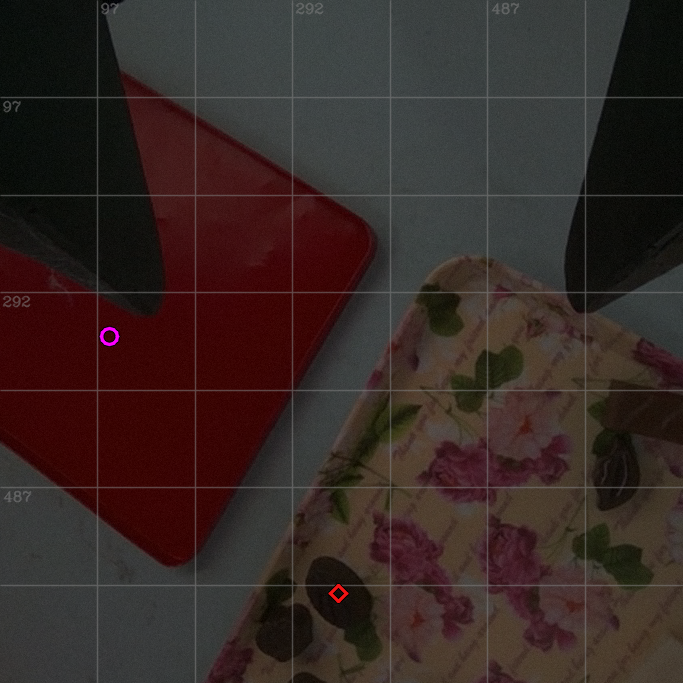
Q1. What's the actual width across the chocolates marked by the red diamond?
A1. About 2.5 centimeters

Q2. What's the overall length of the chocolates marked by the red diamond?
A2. About 3.7 centimeters

